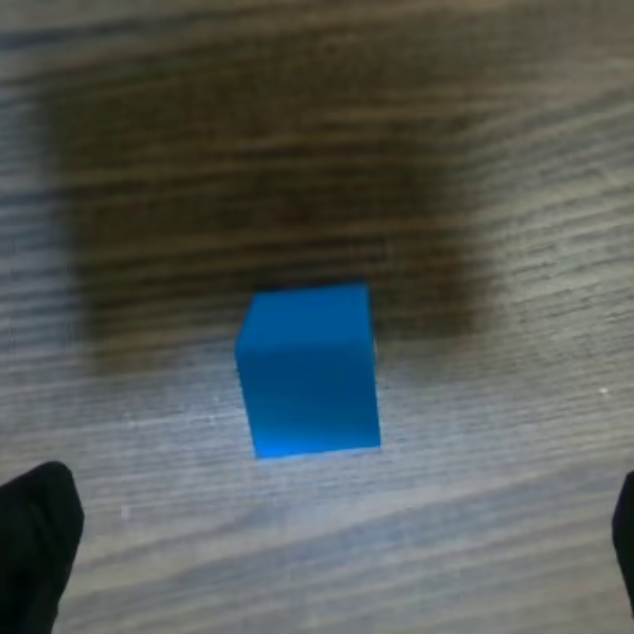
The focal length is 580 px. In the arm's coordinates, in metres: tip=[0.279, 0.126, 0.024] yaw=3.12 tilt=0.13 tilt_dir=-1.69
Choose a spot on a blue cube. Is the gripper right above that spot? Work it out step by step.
Blue cube: pixel (309, 374)
Spot straight below the gripper: (346, 448)
Gap right in the image ~ -0.007 m
Gap up in the image ~ 0.017 m
Image right, in the arm's axes = (cos(yaw), sin(yaw)) = (cos(3.12), sin(3.12)) = (-1.000, 0.022)
Image up, in the arm's axes = (-sin(yaw), cos(yaw)) = (-0.022, -1.000)
Move = gap right * image right + gap up * image up = -0.007 * (-1.000, 0.022) + 0.017 * (-0.022, -1.000) = (0.007, -0.017) m
New position = tip + move = (0.279, 0.126) + (0.007, -0.017) = (0.286, 0.109) m
Length of the move = sqrt(0.007**2 + (-0.017)**2) = 0.018 m
Lined up (within 0.02 m)? 0.018 < 0.02, so yes
